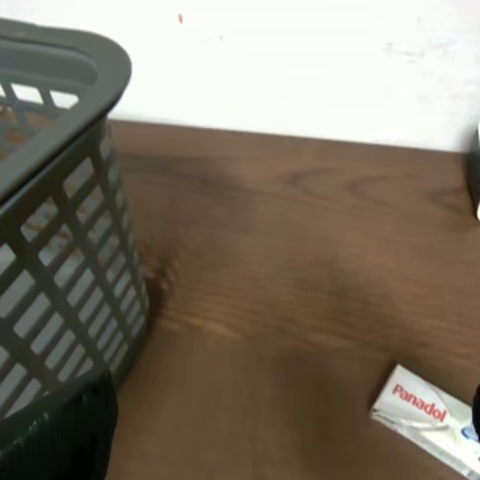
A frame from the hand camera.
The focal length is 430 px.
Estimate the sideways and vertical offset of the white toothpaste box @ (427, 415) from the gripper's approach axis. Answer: Move 4.5 inches to the right and 8.8 inches down.
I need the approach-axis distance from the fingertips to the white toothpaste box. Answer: Around 7.6 inches to go.
